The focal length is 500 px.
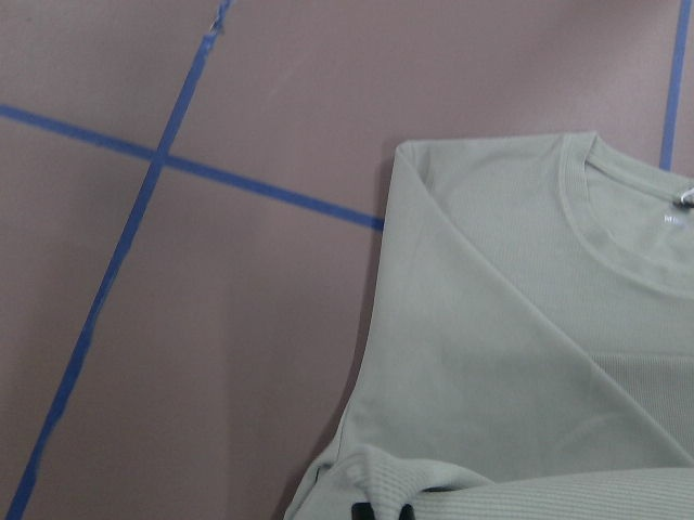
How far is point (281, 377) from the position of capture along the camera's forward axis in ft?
1.184

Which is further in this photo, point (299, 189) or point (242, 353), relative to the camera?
point (299, 189)

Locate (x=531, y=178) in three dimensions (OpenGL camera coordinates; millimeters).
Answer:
(150, 69, -411)

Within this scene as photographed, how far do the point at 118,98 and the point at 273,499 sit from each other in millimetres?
324

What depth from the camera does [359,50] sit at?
0.427m

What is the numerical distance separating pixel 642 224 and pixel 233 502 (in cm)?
37.7

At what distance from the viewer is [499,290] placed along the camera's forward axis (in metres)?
0.384

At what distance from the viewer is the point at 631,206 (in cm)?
41.3

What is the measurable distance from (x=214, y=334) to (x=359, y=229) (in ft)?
0.439

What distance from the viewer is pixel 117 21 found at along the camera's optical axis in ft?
1.358

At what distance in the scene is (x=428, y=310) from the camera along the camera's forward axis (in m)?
0.379

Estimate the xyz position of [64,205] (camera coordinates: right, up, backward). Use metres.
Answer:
(-0.211, 0.043, -0.376)

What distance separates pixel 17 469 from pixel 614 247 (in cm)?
46.4

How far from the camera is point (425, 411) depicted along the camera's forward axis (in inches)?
14.30

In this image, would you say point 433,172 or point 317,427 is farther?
point 433,172

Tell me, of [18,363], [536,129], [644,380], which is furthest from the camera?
[536,129]

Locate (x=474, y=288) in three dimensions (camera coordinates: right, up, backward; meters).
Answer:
(0.096, -0.020, -0.383)

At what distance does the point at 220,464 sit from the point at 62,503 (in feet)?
0.344

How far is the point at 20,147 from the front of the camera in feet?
1.246

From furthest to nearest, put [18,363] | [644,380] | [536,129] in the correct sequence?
[536,129] → [644,380] → [18,363]

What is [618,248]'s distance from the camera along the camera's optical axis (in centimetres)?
40.3

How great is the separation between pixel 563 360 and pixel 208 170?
30.6cm

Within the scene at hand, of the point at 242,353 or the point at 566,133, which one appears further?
the point at 566,133
